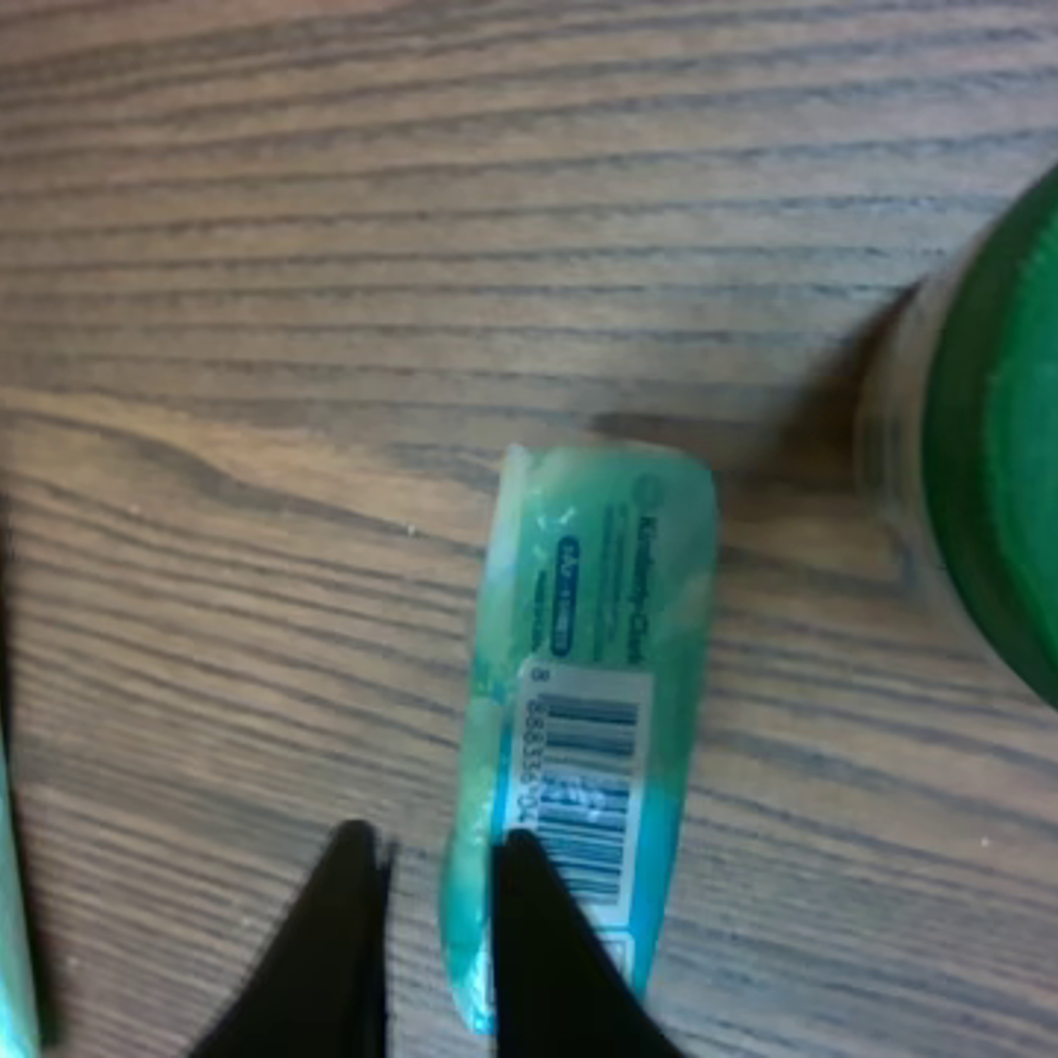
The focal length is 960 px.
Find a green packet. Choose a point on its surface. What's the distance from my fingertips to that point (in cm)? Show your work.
Where the fingertips would meet: at (466, 874), depth ≈ 9.5 cm
Green packet: at (603, 539), depth ≈ 11.3 cm
Forward = object depth − fingertip depth = 11.3 − 9.5 = 1.8 cm
Right of the fingertips ≈ 1.6 cm
Down from the fingertips ≈ -3.3 cm
Straight-line distance = √(forward² + right² + down²) = √(1.8² + 1.6² + (-3.3)²) = 4.1 cm
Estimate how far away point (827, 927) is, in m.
0.16
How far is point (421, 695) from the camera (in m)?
0.17
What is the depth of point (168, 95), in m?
0.18
